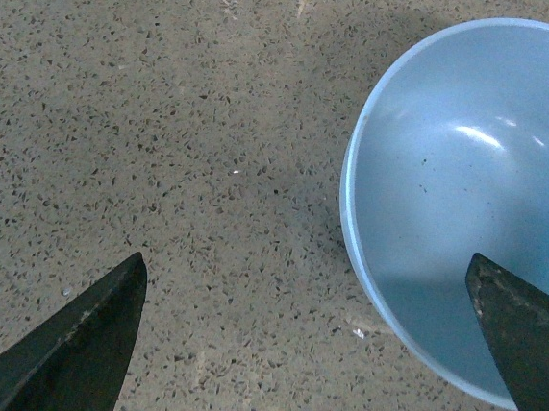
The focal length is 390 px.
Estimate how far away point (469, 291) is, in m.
0.100
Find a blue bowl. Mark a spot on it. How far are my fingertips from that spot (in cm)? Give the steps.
Where the fingertips would meet: pixel (300, 267), depth ~ 10.2 cm
Blue bowl: pixel (458, 171), depth ~ 18.5 cm
Forward = object depth - fingertip depth = 18.5 - 10.2 = 8.3 cm
Right of the fingertips ~ 8.4 cm
Down from the fingertips ~ -2.9 cm
Distance = sqrt(forward**2 + right**2 + down**2) = sqrt(8.3**2 + 8.4**2 + (-2.9)**2) = 12.2 cm
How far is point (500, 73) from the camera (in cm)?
15.9
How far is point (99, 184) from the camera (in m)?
0.164
